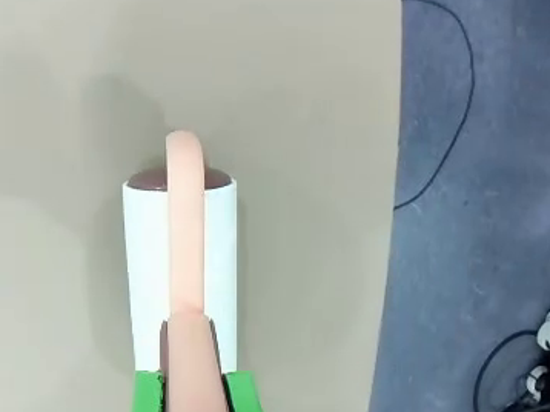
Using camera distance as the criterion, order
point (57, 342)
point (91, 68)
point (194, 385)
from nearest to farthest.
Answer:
point (194, 385)
point (91, 68)
point (57, 342)

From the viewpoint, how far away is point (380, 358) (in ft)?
4.165

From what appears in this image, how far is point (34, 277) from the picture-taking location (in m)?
0.235

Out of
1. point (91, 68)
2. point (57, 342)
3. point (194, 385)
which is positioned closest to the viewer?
point (194, 385)

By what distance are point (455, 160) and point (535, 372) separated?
0.660m

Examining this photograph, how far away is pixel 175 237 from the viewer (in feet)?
0.555

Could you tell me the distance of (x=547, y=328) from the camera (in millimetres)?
1355

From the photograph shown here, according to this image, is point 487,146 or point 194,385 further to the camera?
point 487,146

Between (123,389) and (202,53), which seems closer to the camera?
(202,53)

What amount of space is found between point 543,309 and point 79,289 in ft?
4.589

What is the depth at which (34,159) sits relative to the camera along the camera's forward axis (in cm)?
22.3

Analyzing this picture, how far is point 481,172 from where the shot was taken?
1220 mm

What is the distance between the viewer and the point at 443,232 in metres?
1.231

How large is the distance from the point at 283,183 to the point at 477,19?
1071 mm

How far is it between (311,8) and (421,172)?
0.997 metres

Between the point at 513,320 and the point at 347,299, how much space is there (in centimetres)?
124.8

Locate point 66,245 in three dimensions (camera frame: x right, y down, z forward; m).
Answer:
(-0.092, 0.017, 0.235)

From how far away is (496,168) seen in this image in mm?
1228

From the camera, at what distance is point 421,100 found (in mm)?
1146

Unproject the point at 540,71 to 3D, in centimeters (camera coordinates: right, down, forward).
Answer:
(62.9, -32.5, 120.0)

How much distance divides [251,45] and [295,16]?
0.024 metres

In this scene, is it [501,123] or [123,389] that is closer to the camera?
[123,389]

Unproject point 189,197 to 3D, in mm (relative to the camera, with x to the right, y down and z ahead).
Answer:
(-26, -3, 169)
